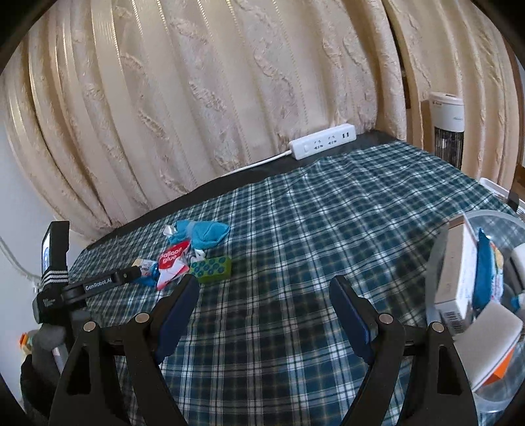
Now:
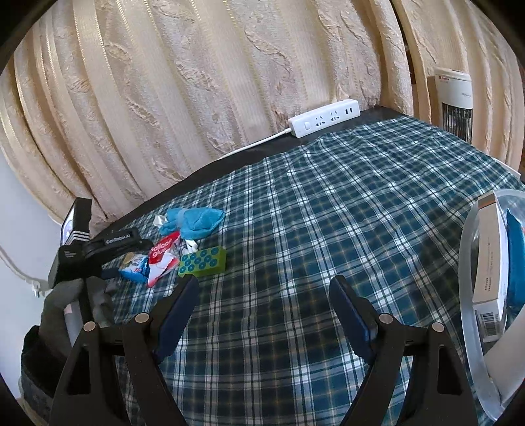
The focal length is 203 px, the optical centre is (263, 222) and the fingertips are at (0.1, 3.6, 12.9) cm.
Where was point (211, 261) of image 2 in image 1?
[219, 269]
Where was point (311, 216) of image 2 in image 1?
[306, 233]
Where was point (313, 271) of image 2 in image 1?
[306, 278]
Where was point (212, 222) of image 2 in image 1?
[218, 235]
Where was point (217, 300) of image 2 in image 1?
[224, 302]
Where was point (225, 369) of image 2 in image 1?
[231, 358]
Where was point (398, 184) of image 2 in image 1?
[383, 207]
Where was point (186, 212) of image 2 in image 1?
[196, 224]
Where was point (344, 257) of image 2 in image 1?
[333, 268]
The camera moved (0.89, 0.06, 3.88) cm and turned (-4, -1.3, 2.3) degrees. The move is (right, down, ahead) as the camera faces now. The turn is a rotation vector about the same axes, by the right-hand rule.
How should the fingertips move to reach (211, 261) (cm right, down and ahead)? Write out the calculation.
Match in image 1: (219, 269)
Lens distortion: small
With the camera's turn undone = (219, 269) rotated by (4, 1.3, -2.3) degrees = (226, 256)
Parallax in x = 226 - 211 = 15 px
Pixels from centre = 226 - 263 = -37 px
Depth = (focal length · move right - pixels from centre · move ahead) / parallax = (203 · 0.89 - (-37) · 3.88) / 15 = (180.67 - (-143.56)) / 15 = 324.23 / 15 = 21.6 cm
Right of the camera ≈ -5.8 cm
Down from the camera ≈ 4.4 cm
From the fingertips = (right, down, depth) - fingertips = (-5.8, 4.4, 21.6) - (0.1, 3.6, 12.9) = (-5.9, 0.8, 8.7) cm
Between the fingers? no
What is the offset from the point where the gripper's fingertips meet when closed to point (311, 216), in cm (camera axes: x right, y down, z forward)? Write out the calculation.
Match in image 1: (306, 233)
Lens distortion: small
With the camera's turn undone = (306, 233) rotated by (4, 1.3, -2.3) degrees = (311, 217)
Parallax in y = 217 - 216 = 1 px, too small to triangulate
Depth by eye ≈ 23.0 cm
Right of the camera ≈ 5.6 cm
Down from the camera ≈ -0.7 cm
From the fingertips = (right, down, depth) - fingertips = (5.6, -0.7, 23.0) - (0.1, 3.6, 12.9) = (5.5, -4.3, 10.1) cm
Between the fingers? no
